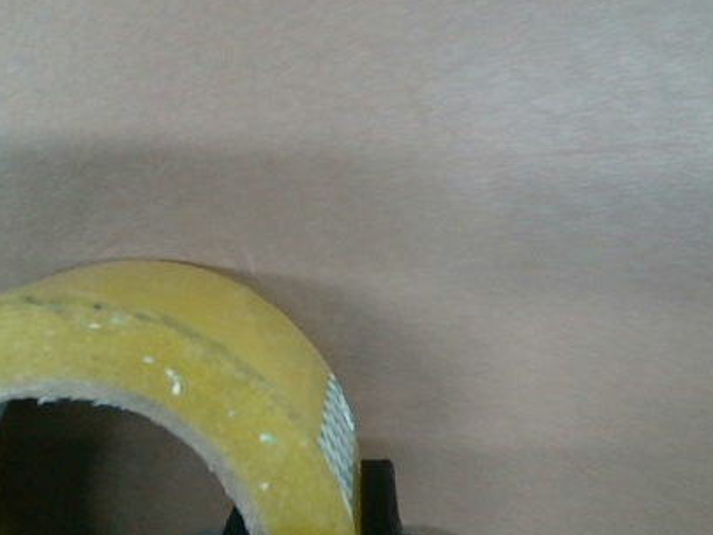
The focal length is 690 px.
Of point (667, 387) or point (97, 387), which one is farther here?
point (667, 387)

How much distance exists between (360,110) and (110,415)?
0.093 metres

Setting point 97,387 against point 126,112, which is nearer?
point 97,387

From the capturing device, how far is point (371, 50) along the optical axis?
15.1 cm

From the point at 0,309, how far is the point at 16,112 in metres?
0.063

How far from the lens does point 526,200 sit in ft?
0.516

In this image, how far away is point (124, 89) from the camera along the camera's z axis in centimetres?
15.1

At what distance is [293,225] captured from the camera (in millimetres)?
157

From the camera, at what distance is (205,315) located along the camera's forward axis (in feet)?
0.401

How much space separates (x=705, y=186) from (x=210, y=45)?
0.386 feet

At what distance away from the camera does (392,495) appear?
0.143m

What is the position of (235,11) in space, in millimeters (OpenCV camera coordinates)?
(-27, -56, 149)

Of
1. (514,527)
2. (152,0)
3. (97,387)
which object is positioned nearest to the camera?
(97,387)

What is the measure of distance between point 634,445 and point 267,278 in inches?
3.87

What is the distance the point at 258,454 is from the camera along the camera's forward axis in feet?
0.371

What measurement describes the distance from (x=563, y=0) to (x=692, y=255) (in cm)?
6.6

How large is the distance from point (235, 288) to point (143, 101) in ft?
0.153

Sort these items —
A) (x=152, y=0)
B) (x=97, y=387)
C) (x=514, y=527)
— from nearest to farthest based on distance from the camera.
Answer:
(x=97, y=387) → (x=152, y=0) → (x=514, y=527)

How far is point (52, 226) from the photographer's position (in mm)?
155

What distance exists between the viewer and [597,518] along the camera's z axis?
0.170 metres

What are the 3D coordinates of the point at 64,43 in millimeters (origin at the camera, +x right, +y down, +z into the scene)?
(-64, -49, 149)

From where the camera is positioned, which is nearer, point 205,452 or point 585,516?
point 205,452

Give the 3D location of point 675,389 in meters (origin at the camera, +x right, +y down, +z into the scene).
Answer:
(0.078, 0.030, 0.165)
